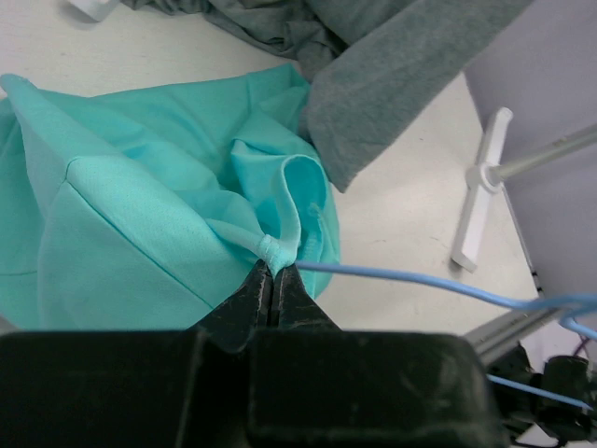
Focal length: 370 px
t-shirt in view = yep
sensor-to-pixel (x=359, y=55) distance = 12.0 inches
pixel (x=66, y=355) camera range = 1.3 inches
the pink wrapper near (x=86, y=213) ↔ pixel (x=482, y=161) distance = can't see any pink wrapper
